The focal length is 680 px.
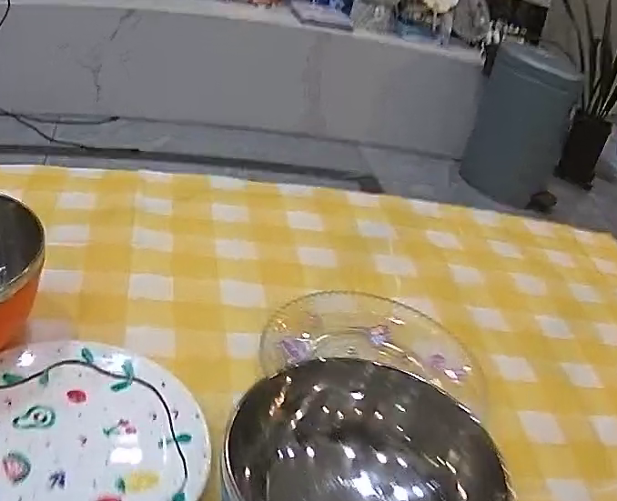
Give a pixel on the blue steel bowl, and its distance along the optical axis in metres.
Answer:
[363,485], 0.290 metres

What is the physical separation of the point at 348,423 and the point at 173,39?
1.506 meters

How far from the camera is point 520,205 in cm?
182.3

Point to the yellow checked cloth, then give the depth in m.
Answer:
(281, 239), 0.532 m

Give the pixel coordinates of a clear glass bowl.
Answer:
(372, 335)

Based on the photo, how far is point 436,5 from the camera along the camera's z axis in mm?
1844

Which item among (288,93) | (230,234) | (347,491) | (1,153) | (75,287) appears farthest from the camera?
(288,93)

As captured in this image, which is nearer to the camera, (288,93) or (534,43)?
(288,93)

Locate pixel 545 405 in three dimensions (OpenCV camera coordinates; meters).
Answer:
(0.165, 0.099, 0.437)

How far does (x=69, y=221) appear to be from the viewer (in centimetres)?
49.1

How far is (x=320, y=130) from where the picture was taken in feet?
6.036

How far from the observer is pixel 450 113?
6.173 feet

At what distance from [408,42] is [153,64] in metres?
0.672

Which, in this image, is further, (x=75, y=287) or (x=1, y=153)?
(x=1, y=153)

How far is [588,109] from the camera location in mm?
2023

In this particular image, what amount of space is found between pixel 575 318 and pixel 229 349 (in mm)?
307

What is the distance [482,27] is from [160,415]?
6.066 ft

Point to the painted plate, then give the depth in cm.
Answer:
(67, 453), 30.8 cm

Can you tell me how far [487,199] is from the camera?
1.789 m

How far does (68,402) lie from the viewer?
335mm

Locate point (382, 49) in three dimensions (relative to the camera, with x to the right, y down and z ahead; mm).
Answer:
(207, -536, 1751)
